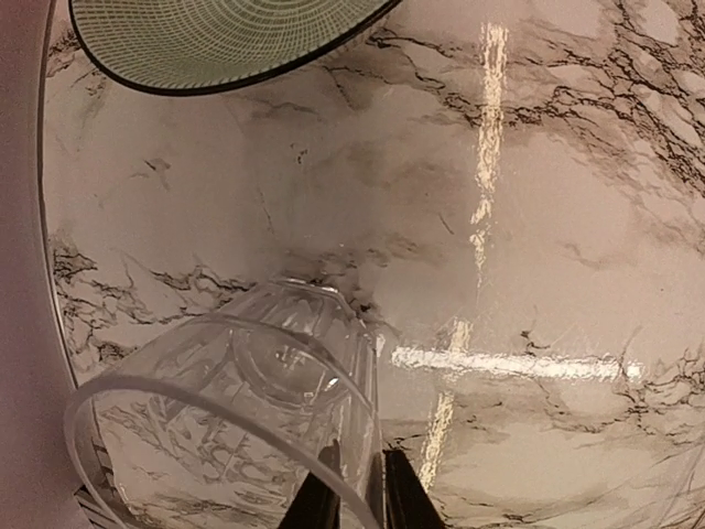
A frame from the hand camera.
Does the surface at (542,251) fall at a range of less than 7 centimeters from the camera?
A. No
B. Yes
A.
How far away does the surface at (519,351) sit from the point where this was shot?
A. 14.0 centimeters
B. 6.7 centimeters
A.
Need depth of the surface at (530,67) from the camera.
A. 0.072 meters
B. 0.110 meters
B.
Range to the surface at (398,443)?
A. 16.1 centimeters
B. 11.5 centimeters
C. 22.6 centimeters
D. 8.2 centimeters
A.
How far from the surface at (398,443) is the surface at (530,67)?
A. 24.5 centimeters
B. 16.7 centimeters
B.
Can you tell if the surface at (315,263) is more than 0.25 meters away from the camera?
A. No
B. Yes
A.
